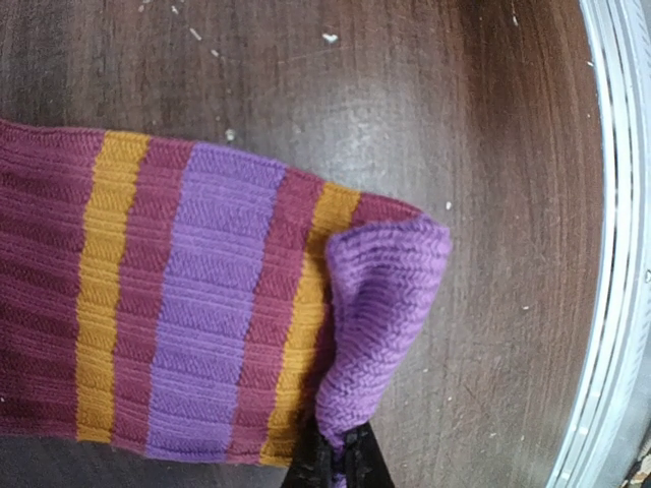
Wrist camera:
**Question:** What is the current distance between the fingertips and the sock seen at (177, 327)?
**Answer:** 56 millimeters

